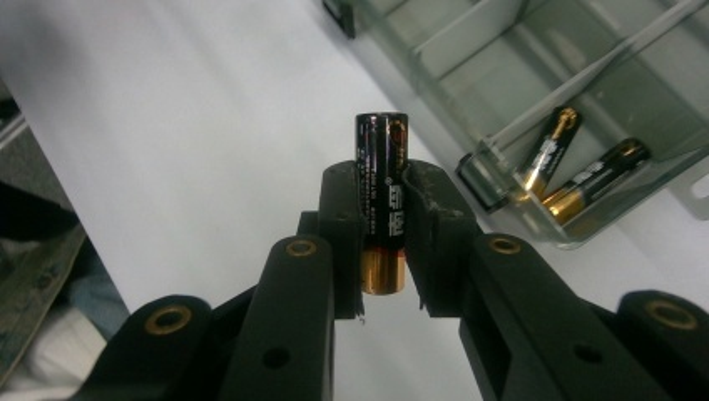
please estimate depth for the glossy black-and-copper cylindrical battery seen at <382, 201> 8.6 centimetres
So how far away from us is pixel <20, 91> in this picture? 23.9 centimetres
Guess how far pixel <114, 223> is from the lens. 21.2 centimetres
Can you see whether pixel <517, 181> or pixel <266, 50> is farther from the camera? Pixel <266, 50>
